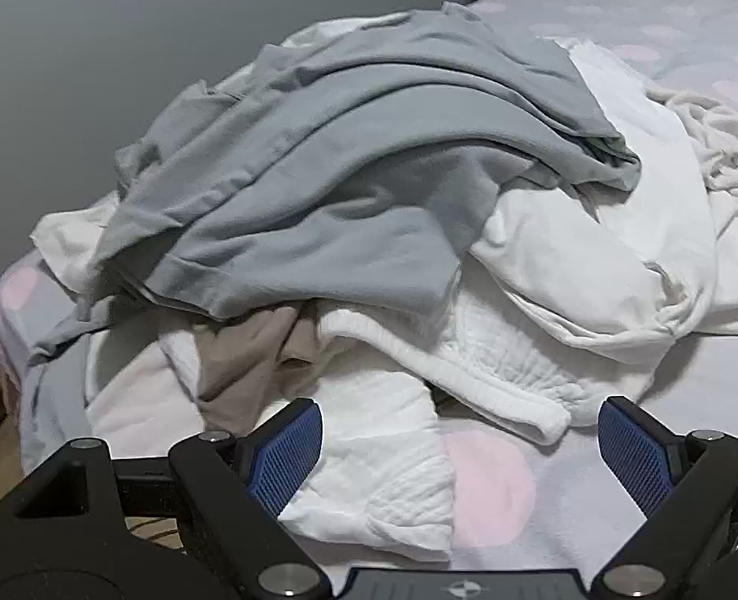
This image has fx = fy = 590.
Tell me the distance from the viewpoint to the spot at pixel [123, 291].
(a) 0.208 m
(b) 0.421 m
b
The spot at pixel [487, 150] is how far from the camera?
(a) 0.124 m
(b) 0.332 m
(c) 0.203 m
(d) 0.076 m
b
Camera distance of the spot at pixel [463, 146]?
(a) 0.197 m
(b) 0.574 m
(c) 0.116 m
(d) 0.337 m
d
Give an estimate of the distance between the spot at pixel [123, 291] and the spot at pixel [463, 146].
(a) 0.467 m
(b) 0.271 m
b
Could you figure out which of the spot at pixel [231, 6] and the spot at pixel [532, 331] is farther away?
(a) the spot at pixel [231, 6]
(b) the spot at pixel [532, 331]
a
